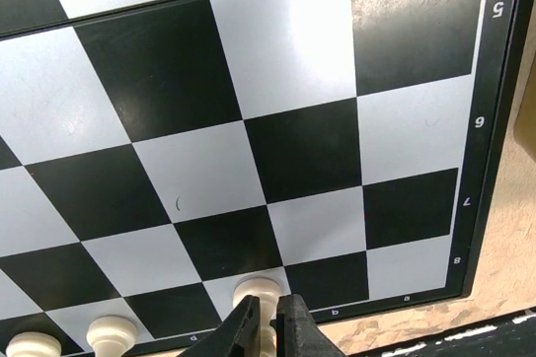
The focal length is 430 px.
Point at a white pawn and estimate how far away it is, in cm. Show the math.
Pixel: (112, 331)
Opposite edges: (91, 345), (133, 345)
Apparent span = 133 - 91 = 42 px
True span ≈ 1.6 cm
Depth = focal length × true span / apparent span = 430 × 1.6 / 42 = 16.4 cm
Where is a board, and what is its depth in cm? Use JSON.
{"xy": [147, 148], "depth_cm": 11.8}
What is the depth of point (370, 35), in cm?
10.3
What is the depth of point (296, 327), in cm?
10.8
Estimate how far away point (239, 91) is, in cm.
11.0
